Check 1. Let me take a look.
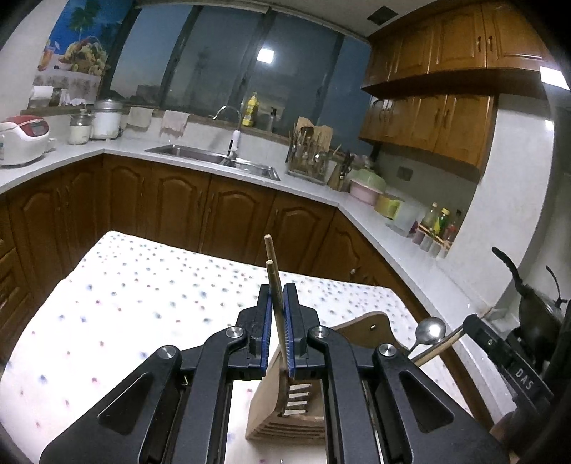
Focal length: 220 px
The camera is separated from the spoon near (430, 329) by 173mm.
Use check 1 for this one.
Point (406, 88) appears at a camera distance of 991mm.
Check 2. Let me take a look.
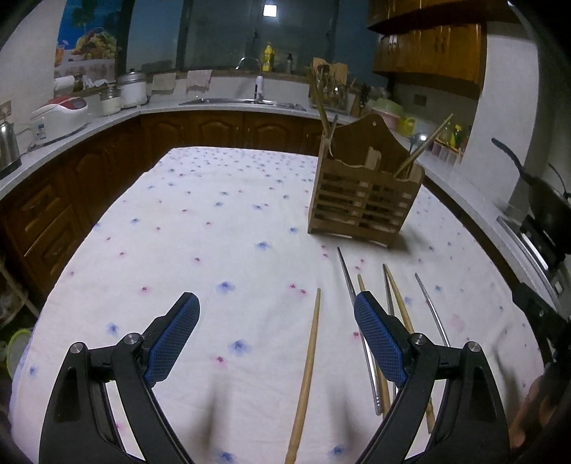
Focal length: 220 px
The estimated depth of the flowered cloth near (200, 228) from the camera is 301mm.
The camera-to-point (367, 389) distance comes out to 152mm.
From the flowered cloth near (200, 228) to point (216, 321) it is 148mm.
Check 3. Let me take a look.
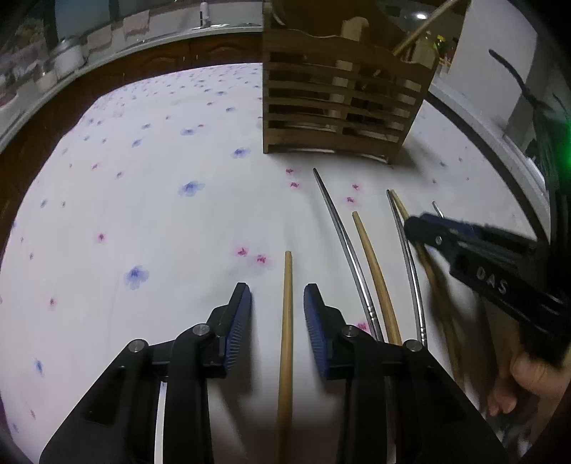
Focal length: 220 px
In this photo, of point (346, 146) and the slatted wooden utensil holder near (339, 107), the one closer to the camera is the slatted wooden utensil holder near (339, 107).
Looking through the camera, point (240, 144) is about 202mm away.
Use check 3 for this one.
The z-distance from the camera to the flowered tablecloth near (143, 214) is 150mm.
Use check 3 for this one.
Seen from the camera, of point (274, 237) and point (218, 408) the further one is point (274, 237).
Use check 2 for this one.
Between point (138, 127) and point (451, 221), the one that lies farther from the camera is point (138, 127).
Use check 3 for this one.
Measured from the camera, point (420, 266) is 142mm away.
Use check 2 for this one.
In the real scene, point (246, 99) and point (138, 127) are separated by 834mm, point to point.
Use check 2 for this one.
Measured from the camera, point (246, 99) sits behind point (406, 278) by 1201mm.
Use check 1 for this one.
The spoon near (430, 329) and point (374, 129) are 1622mm apart.
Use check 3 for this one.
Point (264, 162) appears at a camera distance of 188mm.
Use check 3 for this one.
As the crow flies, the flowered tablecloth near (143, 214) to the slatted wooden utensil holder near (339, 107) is 182mm.
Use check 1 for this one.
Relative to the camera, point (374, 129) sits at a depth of 1396mm.
